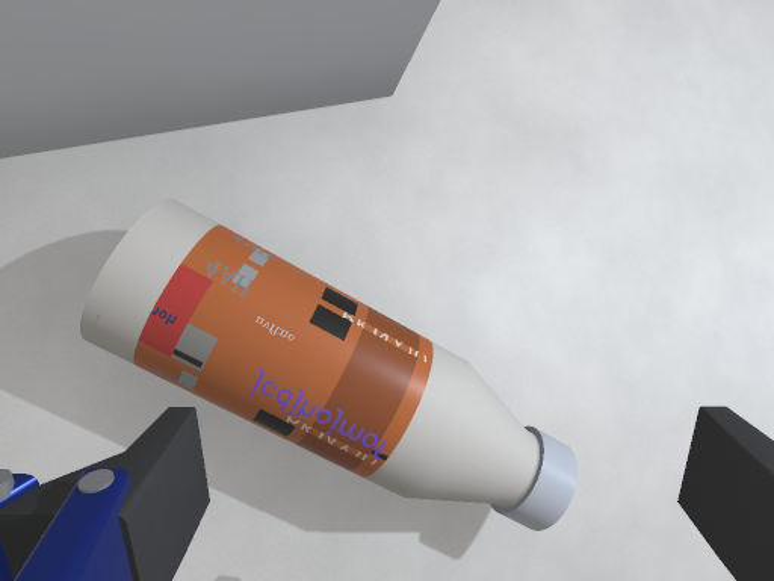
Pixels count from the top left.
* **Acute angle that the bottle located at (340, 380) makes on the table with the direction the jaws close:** 27°
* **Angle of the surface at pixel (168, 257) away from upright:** 79°
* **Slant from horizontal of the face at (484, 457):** 22°
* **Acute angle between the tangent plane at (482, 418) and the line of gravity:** 63°
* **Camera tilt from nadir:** 18°
